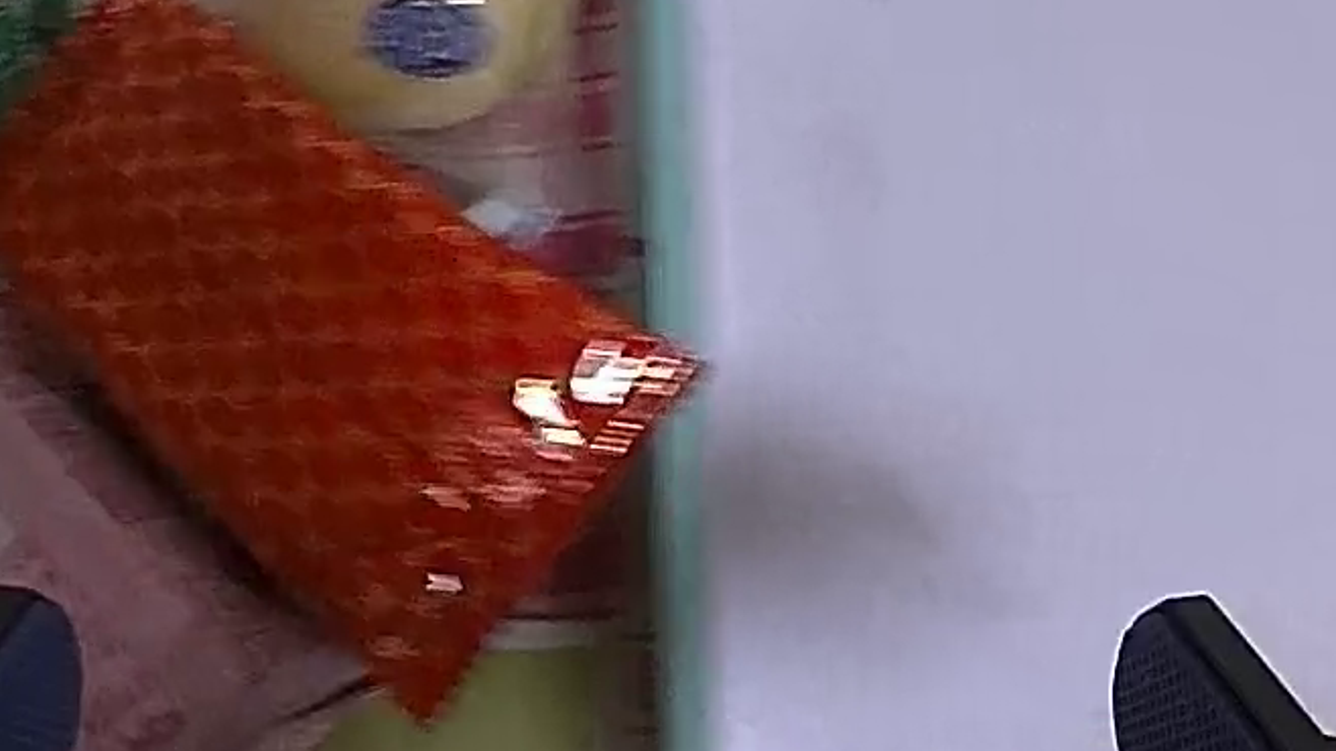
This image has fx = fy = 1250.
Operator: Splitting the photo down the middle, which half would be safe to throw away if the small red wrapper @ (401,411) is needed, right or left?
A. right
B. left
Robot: A. right
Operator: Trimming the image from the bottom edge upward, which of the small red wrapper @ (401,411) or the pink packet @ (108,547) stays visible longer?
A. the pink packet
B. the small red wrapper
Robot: B. the small red wrapper
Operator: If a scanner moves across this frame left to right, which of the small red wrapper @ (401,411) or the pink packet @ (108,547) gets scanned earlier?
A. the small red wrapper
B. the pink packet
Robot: B. the pink packet
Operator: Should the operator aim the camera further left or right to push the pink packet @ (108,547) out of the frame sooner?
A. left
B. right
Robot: B. right
